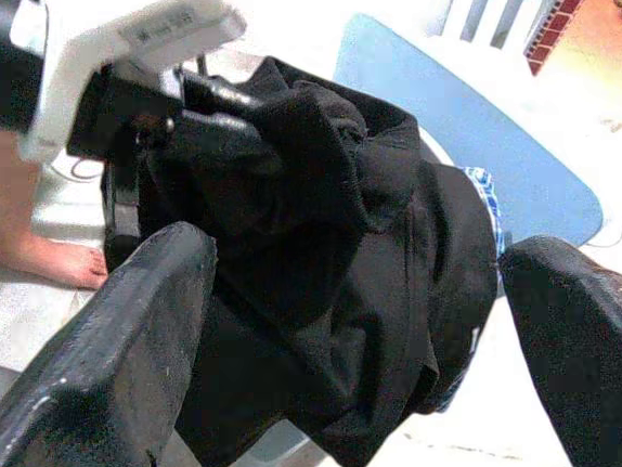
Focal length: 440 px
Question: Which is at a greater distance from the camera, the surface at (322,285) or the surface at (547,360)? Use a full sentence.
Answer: Of the surface at (322,285) and the surface at (547,360), the one with the larger depth is the surface at (322,285).

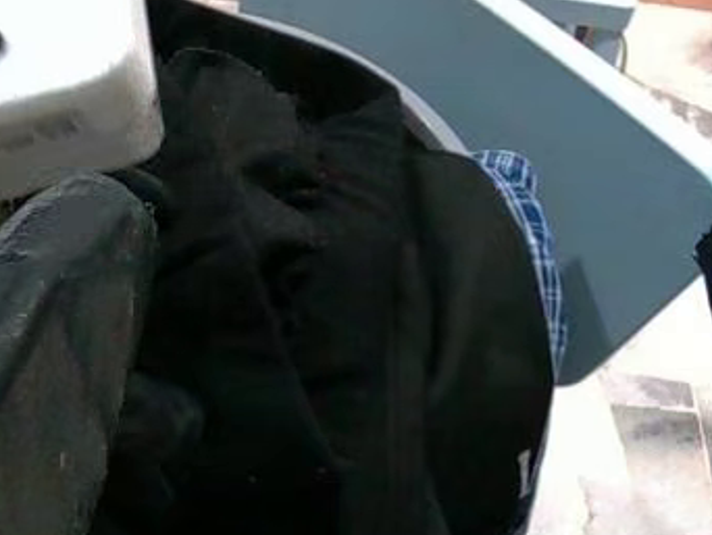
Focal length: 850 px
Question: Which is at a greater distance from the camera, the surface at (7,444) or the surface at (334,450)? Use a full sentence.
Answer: Of the surface at (7,444) and the surface at (334,450), the one with the larger depth is the surface at (334,450).

